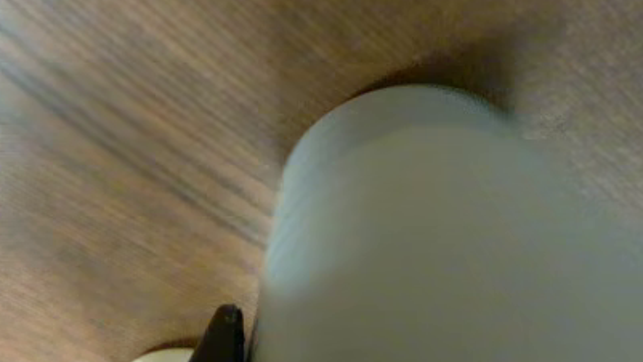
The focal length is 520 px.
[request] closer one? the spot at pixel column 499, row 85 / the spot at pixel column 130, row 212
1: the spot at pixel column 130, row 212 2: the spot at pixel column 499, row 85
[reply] 2
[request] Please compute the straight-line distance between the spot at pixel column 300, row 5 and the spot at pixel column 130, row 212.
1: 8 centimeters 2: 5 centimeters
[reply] 1
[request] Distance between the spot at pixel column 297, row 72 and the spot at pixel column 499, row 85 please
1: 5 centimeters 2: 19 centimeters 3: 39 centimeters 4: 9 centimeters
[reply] 1
